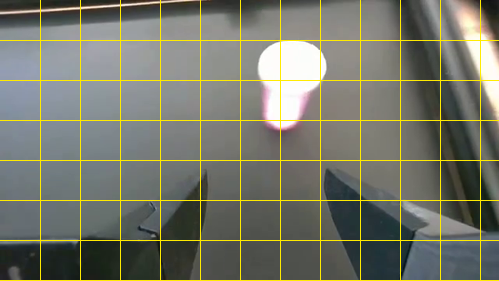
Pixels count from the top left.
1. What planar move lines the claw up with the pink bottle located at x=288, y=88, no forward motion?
1 cm right, 4 cm up
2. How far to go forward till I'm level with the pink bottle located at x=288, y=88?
2 cm
